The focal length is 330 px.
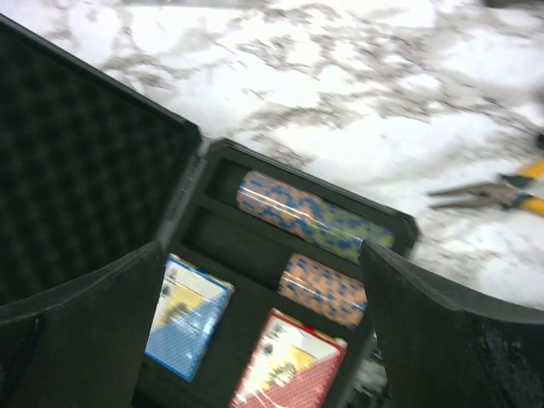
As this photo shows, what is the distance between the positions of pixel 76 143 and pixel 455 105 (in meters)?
0.36

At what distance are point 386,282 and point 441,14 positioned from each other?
352mm

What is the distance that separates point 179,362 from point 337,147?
0.26 metres

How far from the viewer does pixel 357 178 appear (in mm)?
343

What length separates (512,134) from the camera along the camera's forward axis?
0.32 meters

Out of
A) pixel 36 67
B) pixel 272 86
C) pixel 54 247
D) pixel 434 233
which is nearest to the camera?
pixel 36 67

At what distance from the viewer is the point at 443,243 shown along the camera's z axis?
1.051ft

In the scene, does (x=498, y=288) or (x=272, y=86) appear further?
(x=272, y=86)

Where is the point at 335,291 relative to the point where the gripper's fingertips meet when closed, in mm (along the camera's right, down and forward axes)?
(54, 49, 117)

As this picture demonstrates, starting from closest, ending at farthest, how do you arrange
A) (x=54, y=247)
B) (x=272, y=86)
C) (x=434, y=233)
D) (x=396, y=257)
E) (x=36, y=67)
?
1. (x=396, y=257)
2. (x=36, y=67)
3. (x=54, y=247)
4. (x=434, y=233)
5. (x=272, y=86)

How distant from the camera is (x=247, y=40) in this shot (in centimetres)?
38.4

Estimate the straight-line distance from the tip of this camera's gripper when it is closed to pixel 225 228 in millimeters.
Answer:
182

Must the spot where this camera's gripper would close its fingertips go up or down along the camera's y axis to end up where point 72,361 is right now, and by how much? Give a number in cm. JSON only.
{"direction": "down", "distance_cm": 1.9}

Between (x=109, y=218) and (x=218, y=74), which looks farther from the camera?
(x=218, y=74)

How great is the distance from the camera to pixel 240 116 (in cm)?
37.5

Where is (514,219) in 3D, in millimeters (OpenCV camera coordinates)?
(227, 13, 311)

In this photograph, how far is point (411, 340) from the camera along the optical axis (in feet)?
0.30

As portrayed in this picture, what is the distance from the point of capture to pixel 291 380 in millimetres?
272

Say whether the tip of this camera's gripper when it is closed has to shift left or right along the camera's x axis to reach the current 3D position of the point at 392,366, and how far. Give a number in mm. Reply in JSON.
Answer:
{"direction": "right", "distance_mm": 45}

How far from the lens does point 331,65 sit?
36.2cm

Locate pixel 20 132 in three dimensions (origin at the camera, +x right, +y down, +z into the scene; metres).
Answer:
(-0.200, -0.058, 0.259)

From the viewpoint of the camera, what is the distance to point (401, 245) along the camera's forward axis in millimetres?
268

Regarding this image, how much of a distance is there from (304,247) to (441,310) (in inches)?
8.45

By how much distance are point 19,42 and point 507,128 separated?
0.42 m

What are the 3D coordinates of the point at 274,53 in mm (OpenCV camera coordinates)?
(0, -174, 376)

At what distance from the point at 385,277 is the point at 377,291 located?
1.0cm

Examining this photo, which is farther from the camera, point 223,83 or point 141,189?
point 223,83
